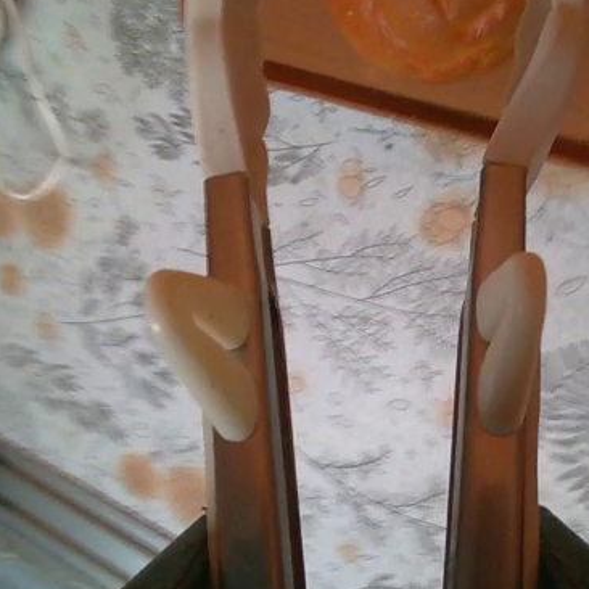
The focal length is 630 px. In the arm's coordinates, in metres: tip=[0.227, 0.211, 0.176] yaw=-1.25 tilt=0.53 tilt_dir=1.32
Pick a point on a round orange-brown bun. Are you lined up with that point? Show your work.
Round orange-brown bun: at (427, 8)
Going straight down, the gripper lands at: (372, 539)
Gap right in the image ~ -0.038 m (measured parallel to the ground, though from here the point appears right of the landing spot)
Gap up in the image ~ 0.113 m
Image right, in the arm's axes = (cos(yaw), sin(yaw)) = (cos(-1.25), sin(-1.25)) = (0.315, -0.949)
Image up, in the arm's axes = (-sin(yaw), cos(yaw)) = (0.949, 0.315)
Move = gap right * image right + gap up * image up = -0.038 * (0.315, -0.949) + 0.113 * (0.949, 0.315) = (0.095, 0.072) m
New position = tip + move = (0.227, 0.211) + (0.095, 0.072) = (0.322, 0.283) m
Length of the move = sqrt(0.095**2 + 0.072**2) = 0.119 m
Lined up (within 0.02 m)? 0.119 >= 0.02, so no
